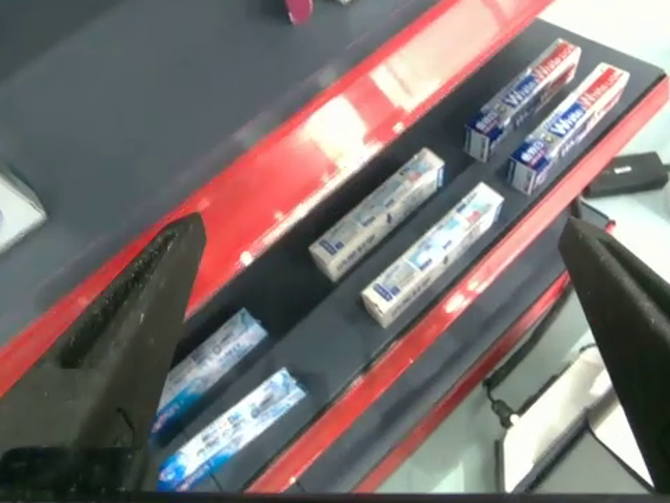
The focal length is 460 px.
### Identify whichever of the surface at (143, 369) and the surface at (203, 144) lies farther from the camera.
A) the surface at (143, 369) B) the surface at (203, 144)
B

### Identify whichever of the surface at (143, 277) and the surface at (236, 90) lies farther from the camera.
A) the surface at (143, 277) B) the surface at (236, 90)
B

### Identify whichever of the surface at (123, 81) and the surface at (374, 471) lies farther from the camera.
A) the surface at (123, 81) B) the surface at (374, 471)
B

### Is the separation between the surface at (497, 38) and the camera under 58 cm?
A) Yes B) No
A

### What is the distance between the surface at (143, 277) and the surface at (123, 81), measured point to point?
A) 118.7 cm B) 34.3 cm C) 63.8 cm D) 18.4 cm
D

